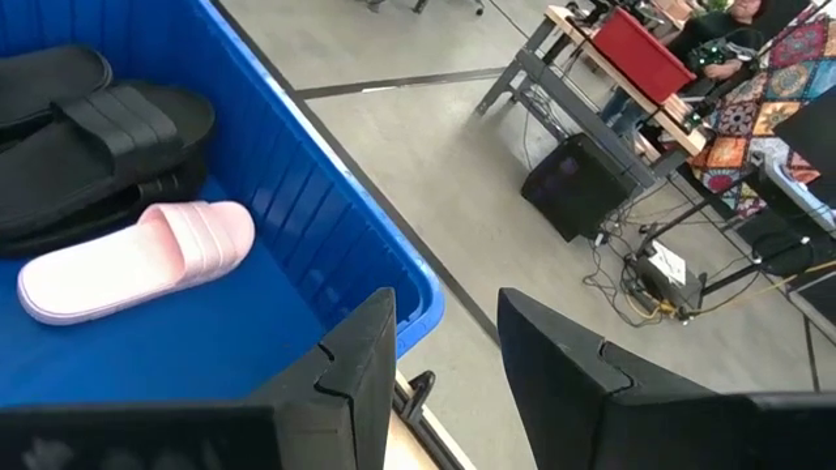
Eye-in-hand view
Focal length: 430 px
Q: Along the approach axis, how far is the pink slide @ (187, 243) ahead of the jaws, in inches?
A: 13.4 inches.
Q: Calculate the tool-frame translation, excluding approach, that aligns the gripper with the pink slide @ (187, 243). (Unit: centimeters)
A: Left 26.4 centimeters, down 12.2 centimeters.
